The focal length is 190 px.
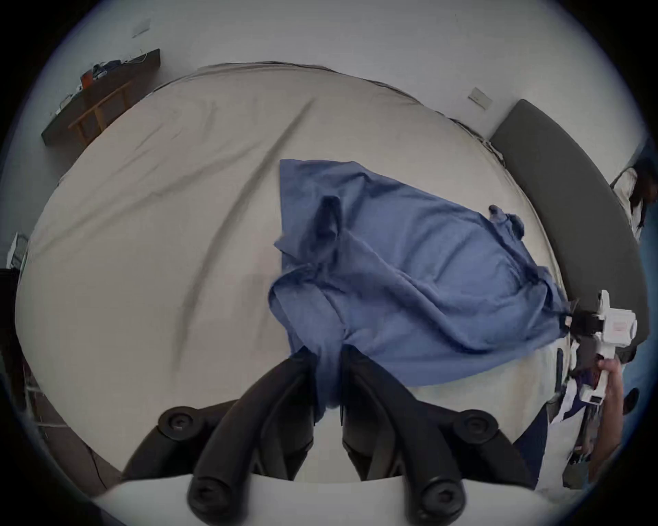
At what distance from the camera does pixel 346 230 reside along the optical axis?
0.232 metres

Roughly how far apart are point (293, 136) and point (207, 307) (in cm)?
32.8

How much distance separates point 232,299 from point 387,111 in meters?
0.713

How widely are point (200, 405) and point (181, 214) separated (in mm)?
223

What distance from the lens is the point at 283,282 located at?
19.6cm

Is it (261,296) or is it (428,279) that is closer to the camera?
(261,296)

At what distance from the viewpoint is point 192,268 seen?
179mm

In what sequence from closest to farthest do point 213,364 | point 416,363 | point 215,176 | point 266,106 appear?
1. point 213,364
2. point 416,363
3. point 215,176
4. point 266,106

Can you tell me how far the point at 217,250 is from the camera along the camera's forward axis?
0.639ft

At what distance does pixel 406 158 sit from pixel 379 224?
25.0 cm

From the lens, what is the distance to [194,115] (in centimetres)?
30.6

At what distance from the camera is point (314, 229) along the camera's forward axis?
227 millimetres

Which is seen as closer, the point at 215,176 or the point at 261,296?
the point at 261,296

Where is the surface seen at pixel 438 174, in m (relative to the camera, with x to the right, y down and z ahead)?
(0.265, -0.216, 0.392)

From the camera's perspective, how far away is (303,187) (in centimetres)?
25.9

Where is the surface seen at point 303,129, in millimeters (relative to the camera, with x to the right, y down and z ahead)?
(-52, -276, 336)

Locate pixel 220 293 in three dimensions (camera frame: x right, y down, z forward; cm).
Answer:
(-11.1, 3.0, 17.8)

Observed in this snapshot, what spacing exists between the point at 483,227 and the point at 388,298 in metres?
0.320

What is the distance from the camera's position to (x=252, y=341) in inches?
6.60

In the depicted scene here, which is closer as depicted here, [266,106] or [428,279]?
[428,279]

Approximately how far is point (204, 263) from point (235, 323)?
7.6cm

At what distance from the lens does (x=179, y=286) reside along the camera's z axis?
0.550 feet

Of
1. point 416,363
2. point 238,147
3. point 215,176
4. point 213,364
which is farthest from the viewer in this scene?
point 238,147
